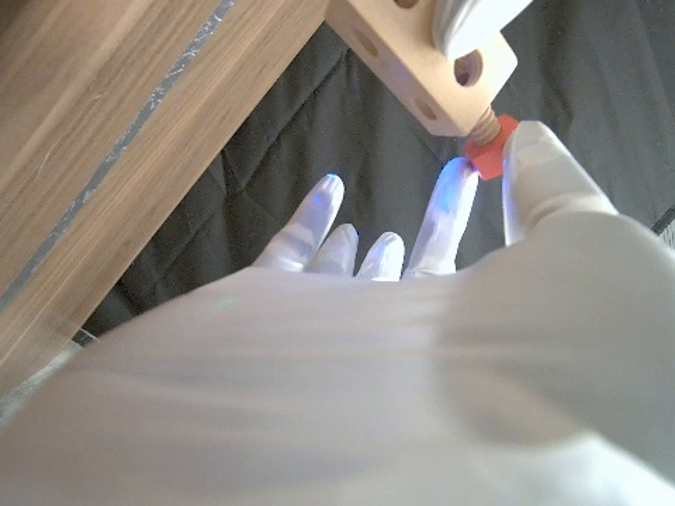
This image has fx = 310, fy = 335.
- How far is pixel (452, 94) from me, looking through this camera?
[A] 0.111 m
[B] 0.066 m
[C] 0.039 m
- A
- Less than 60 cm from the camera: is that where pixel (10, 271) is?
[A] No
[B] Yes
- B
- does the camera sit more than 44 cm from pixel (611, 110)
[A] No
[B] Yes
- B
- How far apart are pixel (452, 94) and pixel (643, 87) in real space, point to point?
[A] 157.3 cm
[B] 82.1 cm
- B
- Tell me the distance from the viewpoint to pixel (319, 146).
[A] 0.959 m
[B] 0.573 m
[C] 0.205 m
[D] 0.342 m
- B
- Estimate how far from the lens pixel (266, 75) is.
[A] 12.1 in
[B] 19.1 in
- B
